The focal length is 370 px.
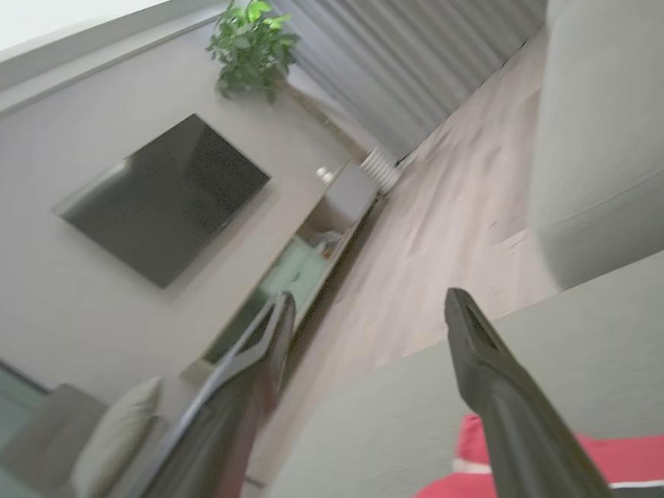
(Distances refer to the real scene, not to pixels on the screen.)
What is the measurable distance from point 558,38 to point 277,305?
1147 millimetres

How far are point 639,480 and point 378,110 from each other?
13.239 ft

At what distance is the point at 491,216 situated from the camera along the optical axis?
137.7 centimetres

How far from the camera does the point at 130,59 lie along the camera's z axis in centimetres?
296.2

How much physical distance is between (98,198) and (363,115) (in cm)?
264.4

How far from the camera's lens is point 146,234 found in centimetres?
228.2

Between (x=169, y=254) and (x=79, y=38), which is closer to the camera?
(x=169, y=254)

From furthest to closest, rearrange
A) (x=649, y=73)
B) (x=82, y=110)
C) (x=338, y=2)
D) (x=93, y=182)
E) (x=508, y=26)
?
(x=338, y=2) → (x=508, y=26) → (x=82, y=110) → (x=93, y=182) → (x=649, y=73)

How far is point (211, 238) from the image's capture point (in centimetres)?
247.9

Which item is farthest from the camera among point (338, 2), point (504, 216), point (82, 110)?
point (338, 2)

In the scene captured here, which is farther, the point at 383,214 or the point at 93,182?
the point at 383,214

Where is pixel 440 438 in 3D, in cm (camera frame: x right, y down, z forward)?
(9.2, 16.2, 30.1)

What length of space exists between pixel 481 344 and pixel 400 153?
416.2 centimetres

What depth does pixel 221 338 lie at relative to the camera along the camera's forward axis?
224.2cm

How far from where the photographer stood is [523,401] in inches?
2.61

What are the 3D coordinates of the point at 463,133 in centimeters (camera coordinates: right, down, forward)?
(94.0, -82.3, 263.0)

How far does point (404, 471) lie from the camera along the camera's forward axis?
309 millimetres

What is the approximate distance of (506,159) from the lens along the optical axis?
1647 mm

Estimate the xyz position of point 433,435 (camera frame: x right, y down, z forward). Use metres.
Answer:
(0.089, 0.164, 0.311)

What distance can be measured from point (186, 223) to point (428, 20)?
257.1 cm

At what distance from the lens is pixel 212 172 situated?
8.889 feet

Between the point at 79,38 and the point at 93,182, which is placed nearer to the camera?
the point at 93,182

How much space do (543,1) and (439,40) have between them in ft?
2.731
